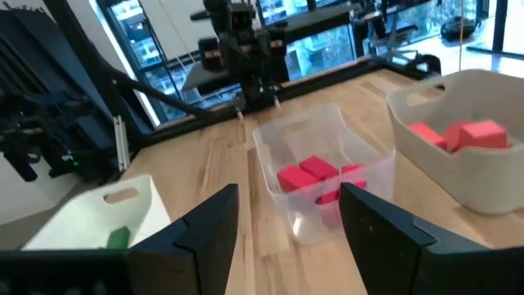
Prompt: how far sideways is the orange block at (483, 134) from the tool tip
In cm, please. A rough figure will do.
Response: 21 centimeters right

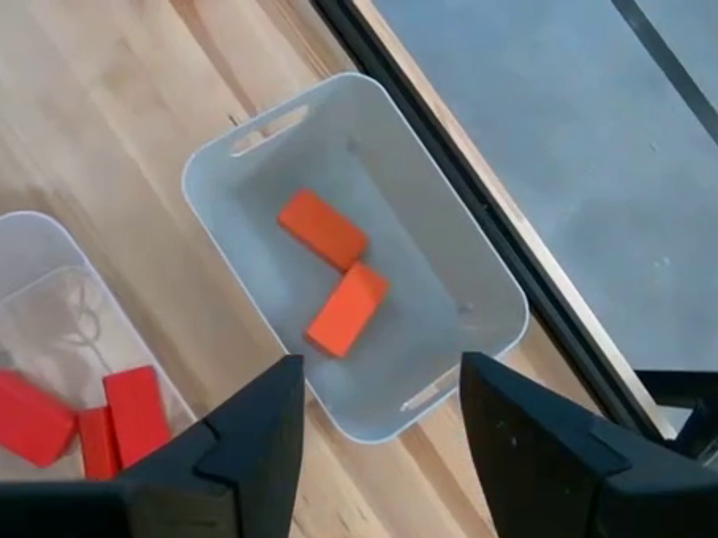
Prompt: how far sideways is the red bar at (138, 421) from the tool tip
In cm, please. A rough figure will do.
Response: 14 centimeters left

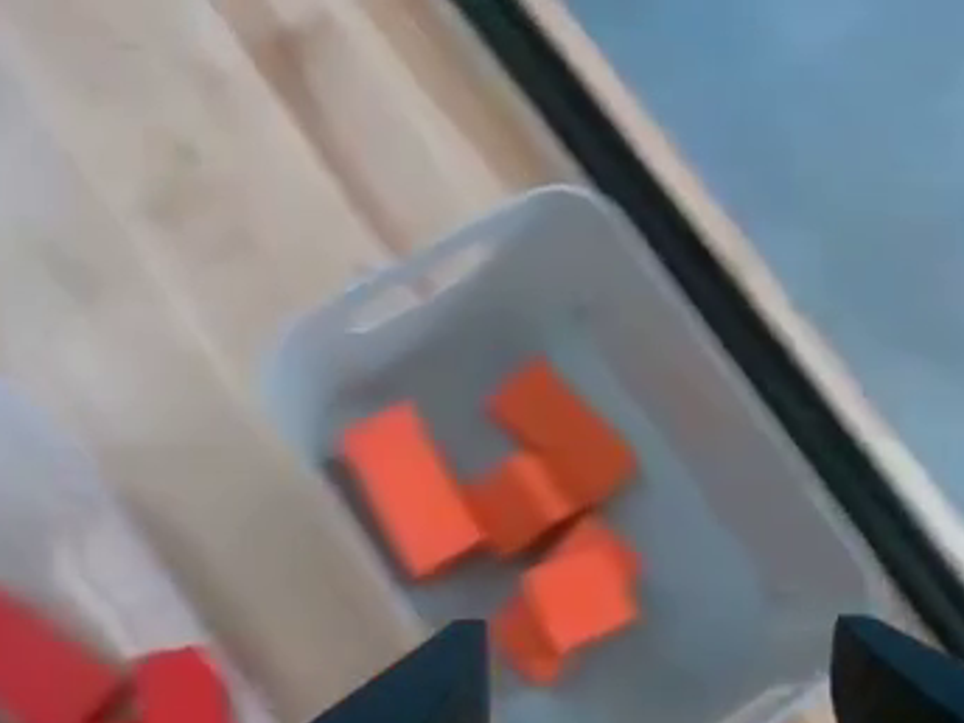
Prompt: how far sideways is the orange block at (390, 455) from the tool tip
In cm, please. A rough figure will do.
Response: 8 centimeters left

